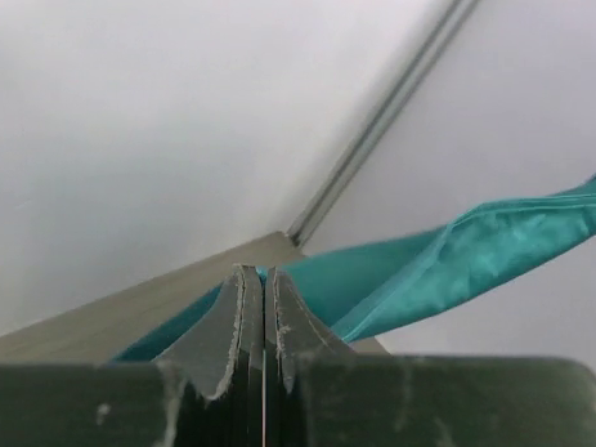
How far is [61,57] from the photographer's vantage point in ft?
1.122

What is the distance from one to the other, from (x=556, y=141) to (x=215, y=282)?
0.494 metres

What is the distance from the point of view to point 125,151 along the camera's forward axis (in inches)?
18.21

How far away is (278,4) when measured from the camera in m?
0.454

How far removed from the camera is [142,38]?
14.88 inches

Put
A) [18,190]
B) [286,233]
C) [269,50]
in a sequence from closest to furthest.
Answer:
[18,190] → [269,50] → [286,233]

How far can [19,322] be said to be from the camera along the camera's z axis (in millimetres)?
552

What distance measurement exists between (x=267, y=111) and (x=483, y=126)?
31.0 centimetres

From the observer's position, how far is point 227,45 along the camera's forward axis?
44.9cm

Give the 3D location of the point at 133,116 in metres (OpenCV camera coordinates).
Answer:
(-0.144, -0.094, 0.434)

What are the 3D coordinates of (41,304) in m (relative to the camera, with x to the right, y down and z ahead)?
(-0.290, 0.092, 0.557)

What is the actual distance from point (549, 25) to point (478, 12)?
90mm

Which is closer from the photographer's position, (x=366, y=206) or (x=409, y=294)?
(x=409, y=294)

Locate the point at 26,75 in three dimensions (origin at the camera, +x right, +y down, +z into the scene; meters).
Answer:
(-0.186, -0.101, 0.333)

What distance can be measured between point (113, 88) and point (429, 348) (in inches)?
25.20

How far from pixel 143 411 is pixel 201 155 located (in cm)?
53.6

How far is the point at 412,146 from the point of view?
76.6cm

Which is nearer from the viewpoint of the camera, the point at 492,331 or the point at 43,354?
the point at 43,354

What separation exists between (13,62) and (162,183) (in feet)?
0.768

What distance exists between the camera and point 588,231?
17.1 centimetres

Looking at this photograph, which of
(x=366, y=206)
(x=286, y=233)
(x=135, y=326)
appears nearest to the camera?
(x=135, y=326)

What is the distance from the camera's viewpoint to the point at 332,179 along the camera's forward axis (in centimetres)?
84.7

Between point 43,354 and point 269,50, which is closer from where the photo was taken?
point 269,50
